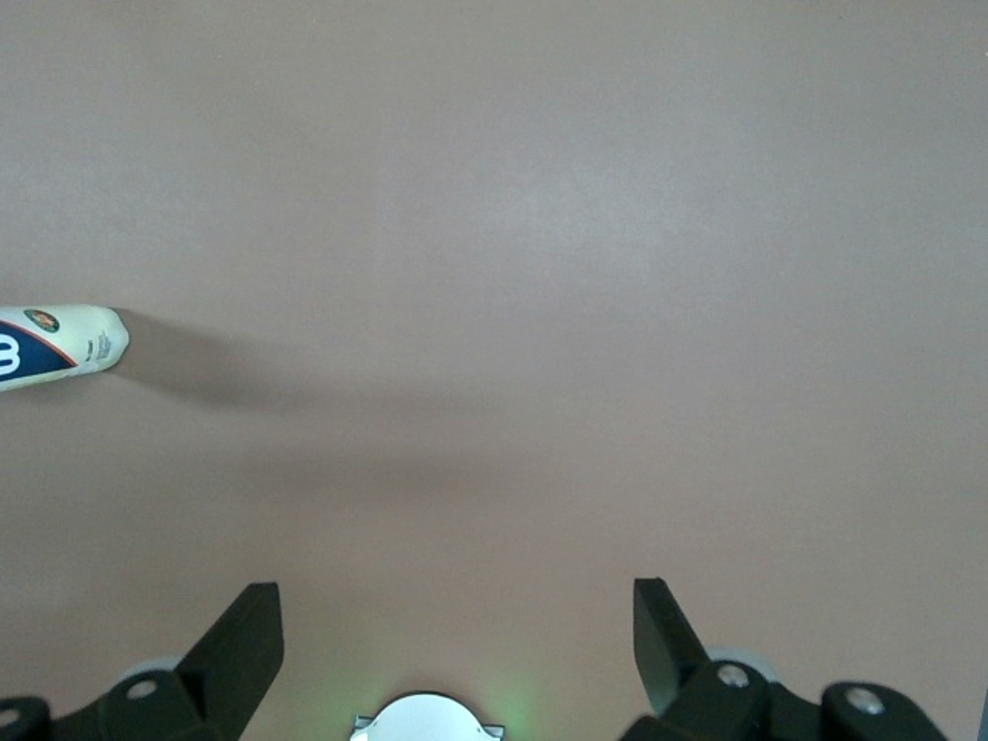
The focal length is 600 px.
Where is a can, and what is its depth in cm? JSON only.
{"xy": [54, 348], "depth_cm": 54.2}
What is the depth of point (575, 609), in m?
0.703
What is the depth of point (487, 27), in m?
0.614
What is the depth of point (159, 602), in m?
0.701
